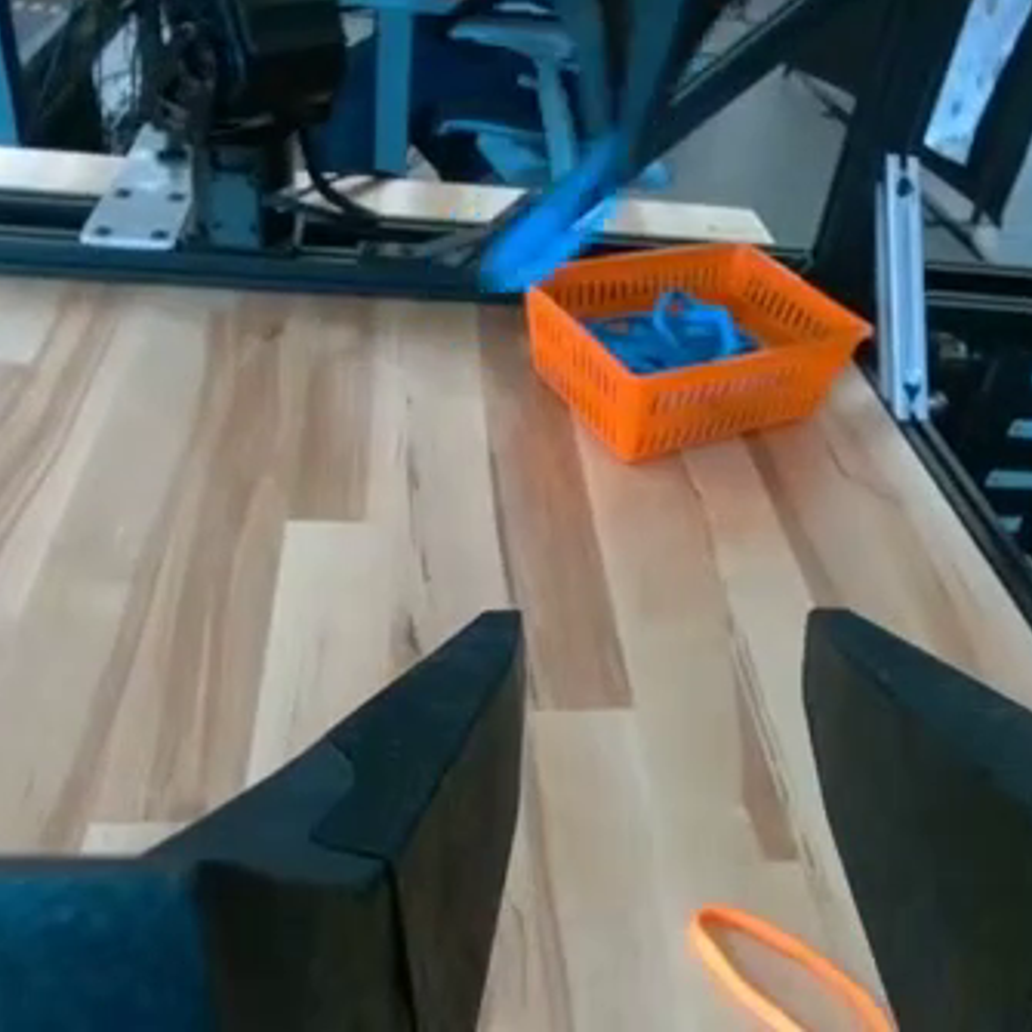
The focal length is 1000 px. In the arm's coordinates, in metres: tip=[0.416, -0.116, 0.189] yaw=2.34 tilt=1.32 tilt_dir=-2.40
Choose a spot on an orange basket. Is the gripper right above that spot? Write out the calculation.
Orange basket: pixel (657, 414)
Going straight down, the gripper lands: below the image
Error right in the image: about 0.041 m
Error up in the image: about 0.323 m
Image right, in the arm's axes = (cos(yaw), sin(yaw)) = (cos(2.34), sin(2.34)) = (-0.696, 0.718)
Image up, in the arm's axes = (-sin(yaw), cos(yaw)) = (-0.718, -0.696)
Move = error right * image right + error up * image up = 0.041 * (-0.696, 0.718) + 0.323 * (-0.718, -0.696) = (-0.260, -0.195) m
Goal = tip + move = (0.416, -0.116) + (-0.260, -0.195) = (0.156, -0.311) m
Length of the move = sqrt((-0.260)^2 + (-0.195)^2) = 0.325 m
Lined up (within 0.02 m)? 0.325 >= 0.02, so no
